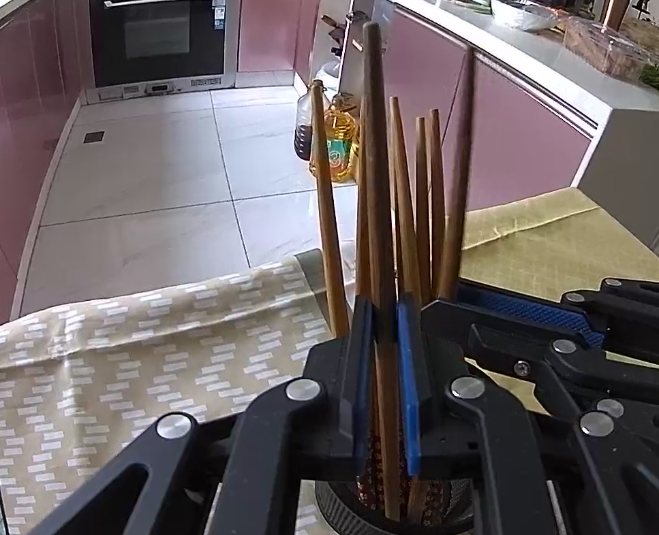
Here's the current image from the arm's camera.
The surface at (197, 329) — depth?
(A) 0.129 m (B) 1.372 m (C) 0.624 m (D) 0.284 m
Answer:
D
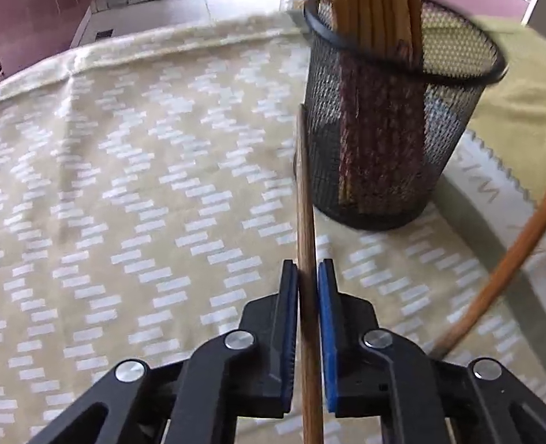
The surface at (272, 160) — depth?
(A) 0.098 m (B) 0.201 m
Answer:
B
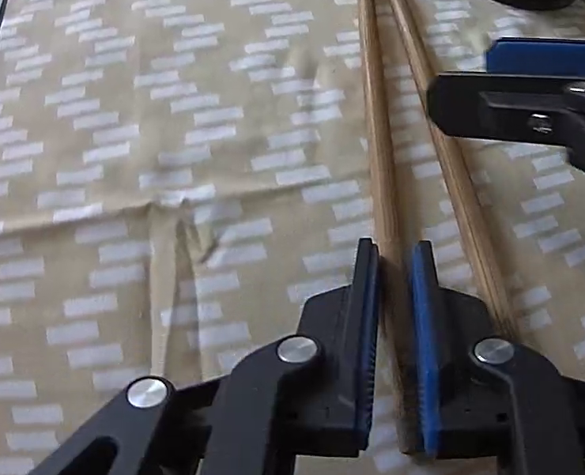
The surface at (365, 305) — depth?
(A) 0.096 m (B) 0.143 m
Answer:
A
